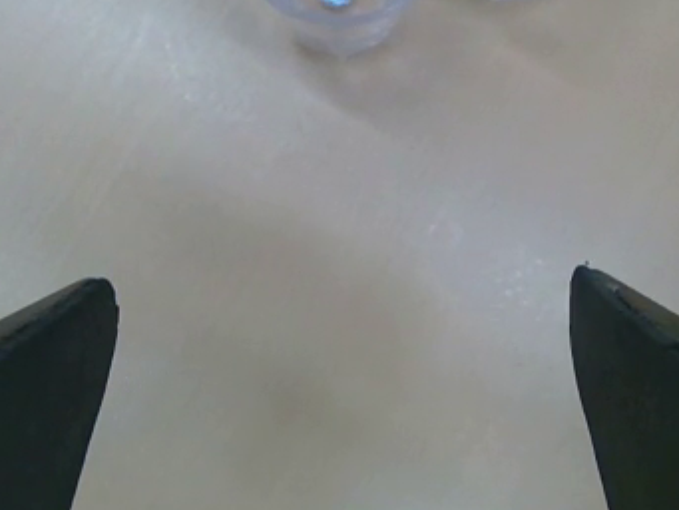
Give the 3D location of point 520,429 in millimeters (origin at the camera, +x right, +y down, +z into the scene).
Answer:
(67, 64, 294)

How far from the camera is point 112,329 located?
6.03 inches

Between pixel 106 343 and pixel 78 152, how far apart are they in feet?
0.54

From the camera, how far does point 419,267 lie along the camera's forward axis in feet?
0.96

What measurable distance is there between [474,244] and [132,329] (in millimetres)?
130

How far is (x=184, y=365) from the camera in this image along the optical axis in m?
0.29

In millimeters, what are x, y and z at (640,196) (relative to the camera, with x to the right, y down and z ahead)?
(114, -22, 293)

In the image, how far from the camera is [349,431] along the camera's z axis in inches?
11.57

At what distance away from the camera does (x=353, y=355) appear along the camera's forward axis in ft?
0.96

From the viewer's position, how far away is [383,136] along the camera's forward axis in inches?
11.55

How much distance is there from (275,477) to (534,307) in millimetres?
113

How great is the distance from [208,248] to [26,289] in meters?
0.07

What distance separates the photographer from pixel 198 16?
294mm

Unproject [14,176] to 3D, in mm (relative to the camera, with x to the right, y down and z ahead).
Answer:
(-120, -29, 295)

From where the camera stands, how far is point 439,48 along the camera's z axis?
0.29 metres

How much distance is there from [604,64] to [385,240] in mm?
107

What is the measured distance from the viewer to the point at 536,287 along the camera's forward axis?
0.29 metres
